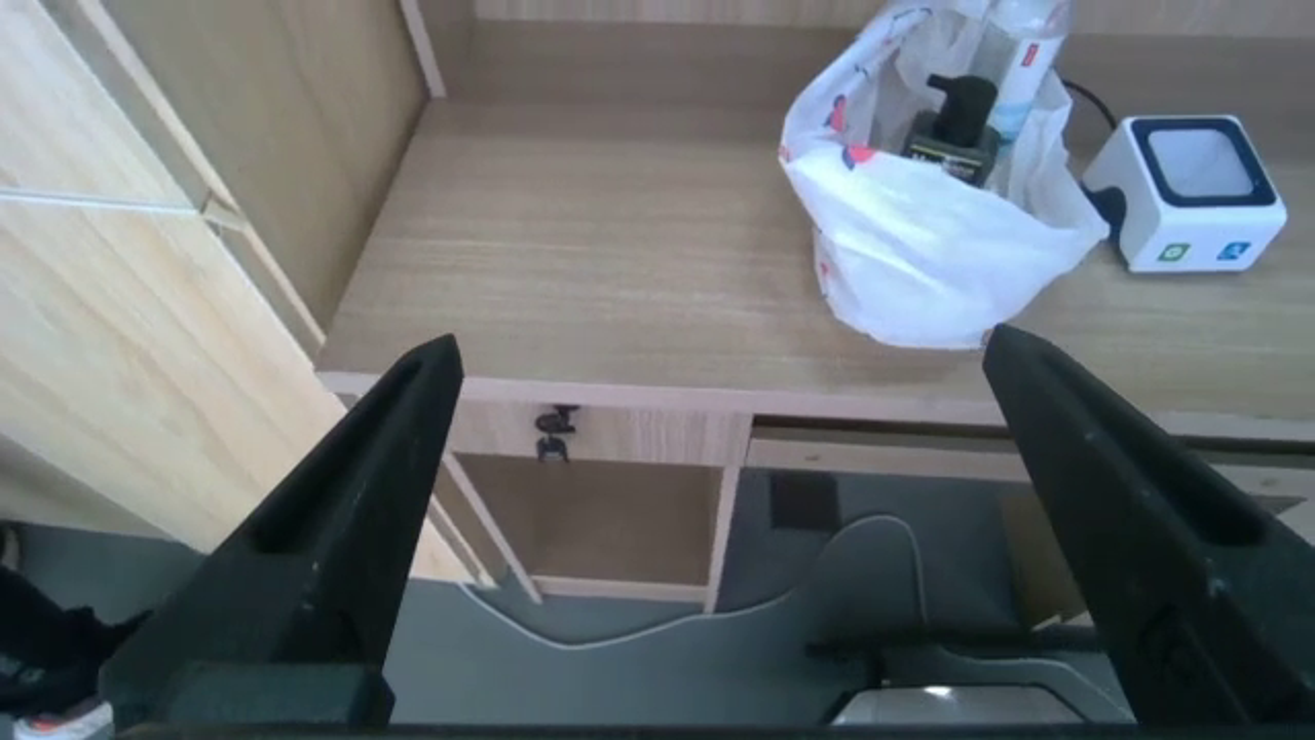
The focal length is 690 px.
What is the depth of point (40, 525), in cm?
123.7
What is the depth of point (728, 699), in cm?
102.3
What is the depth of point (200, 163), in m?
0.414
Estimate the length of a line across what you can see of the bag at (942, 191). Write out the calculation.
True size ≈ 22.6 cm
Opposite edges: (826, 68), (1038, 293)
Apparent size = √((1038 − 826)² + (293 − 68)²) = 309 px
